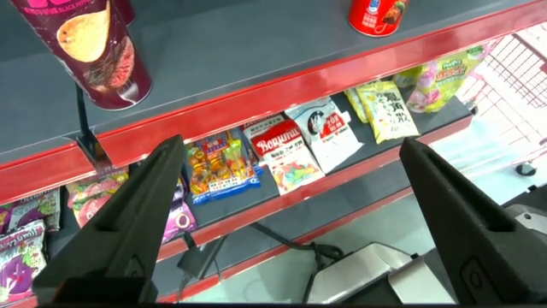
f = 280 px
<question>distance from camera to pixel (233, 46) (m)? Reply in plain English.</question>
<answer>Roughly 0.337 metres from the viewpoint.</answer>
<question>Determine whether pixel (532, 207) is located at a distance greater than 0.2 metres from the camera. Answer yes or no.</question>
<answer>Yes</answer>
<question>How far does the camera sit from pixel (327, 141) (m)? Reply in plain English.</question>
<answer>Looks like 0.729 metres.</answer>
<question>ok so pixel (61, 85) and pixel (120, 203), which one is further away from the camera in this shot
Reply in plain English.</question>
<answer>Pixel (61, 85) is farther.</answer>
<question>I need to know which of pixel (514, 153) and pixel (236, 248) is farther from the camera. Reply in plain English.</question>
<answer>Pixel (514, 153) lies farther out.</answer>
